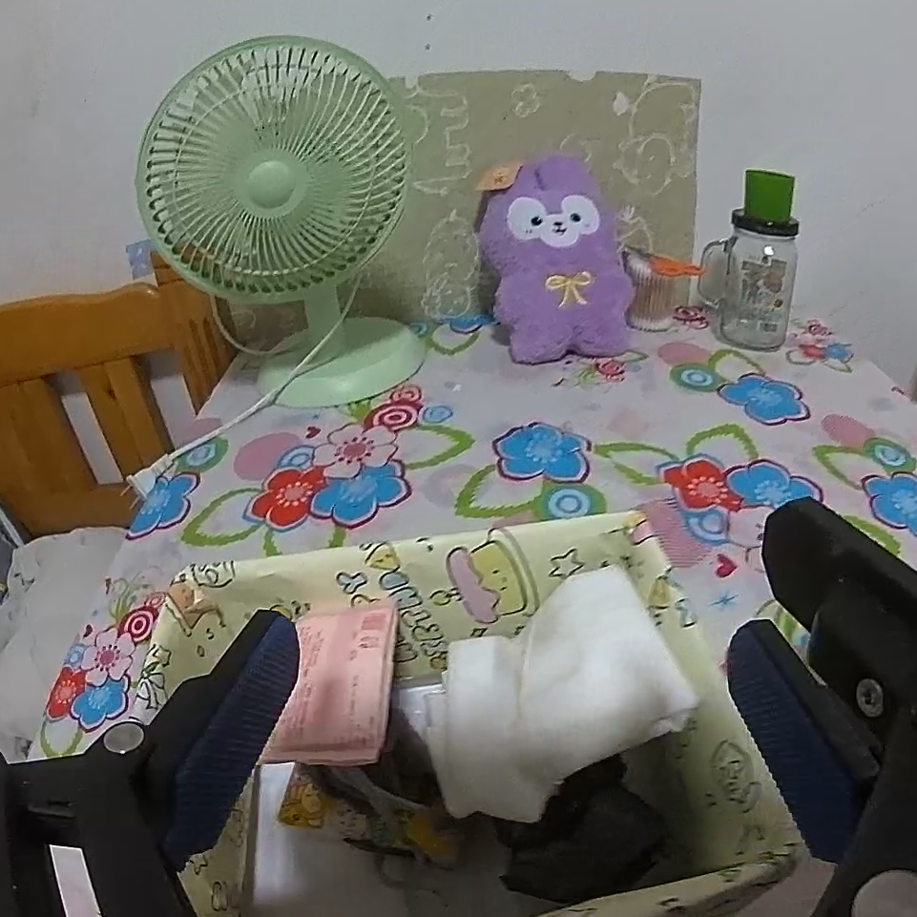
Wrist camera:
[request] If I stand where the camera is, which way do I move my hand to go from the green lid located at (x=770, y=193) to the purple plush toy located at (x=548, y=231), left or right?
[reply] left
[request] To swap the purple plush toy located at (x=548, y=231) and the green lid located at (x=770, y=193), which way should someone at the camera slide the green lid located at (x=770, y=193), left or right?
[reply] left
